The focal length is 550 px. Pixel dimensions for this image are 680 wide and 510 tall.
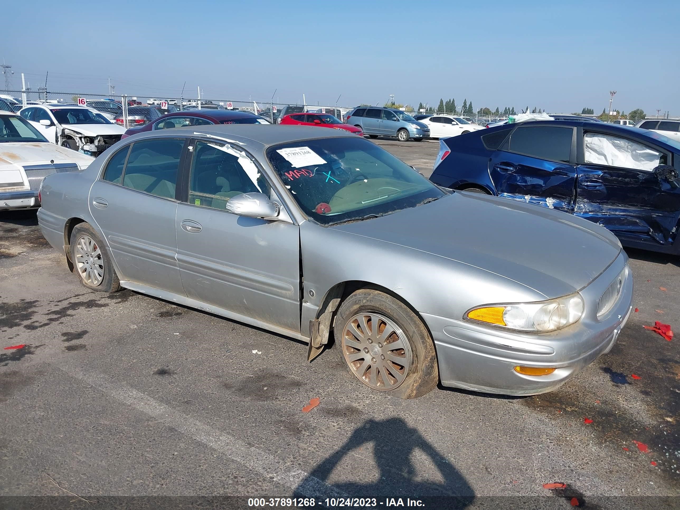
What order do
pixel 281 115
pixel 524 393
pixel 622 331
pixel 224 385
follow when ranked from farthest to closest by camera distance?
pixel 281 115 > pixel 622 331 > pixel 224 385 > pixel 524 393

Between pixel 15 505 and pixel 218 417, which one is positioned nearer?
pixel 15 505

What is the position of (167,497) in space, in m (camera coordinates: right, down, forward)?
(-0.80, 1.13, 2.57)

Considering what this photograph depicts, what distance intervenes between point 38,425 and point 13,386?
60cm

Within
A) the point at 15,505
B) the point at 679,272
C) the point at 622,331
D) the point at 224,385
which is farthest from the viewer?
the point at 679,272

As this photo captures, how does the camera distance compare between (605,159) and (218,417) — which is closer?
(218,417)

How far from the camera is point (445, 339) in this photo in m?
3.06

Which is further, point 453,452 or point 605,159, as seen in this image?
point 605,159

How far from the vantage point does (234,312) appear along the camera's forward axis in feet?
13.4

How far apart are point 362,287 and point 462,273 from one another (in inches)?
27.1

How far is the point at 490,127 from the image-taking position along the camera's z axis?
7164 mm

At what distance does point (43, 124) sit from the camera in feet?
39.4

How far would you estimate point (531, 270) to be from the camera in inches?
121

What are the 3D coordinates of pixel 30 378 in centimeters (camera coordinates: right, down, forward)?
(-205, 82, 366)

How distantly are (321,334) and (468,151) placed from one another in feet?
14.1

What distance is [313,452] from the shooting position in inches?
114

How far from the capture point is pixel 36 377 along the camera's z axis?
3.68 m

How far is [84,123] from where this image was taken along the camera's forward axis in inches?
598

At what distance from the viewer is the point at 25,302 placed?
5012 millimetres

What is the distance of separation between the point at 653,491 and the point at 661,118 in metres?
26.4

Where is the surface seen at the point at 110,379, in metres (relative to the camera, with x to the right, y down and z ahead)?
(-1.52, 0.82, 3.65)

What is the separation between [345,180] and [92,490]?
2.50m

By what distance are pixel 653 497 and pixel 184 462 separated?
2.27 meters
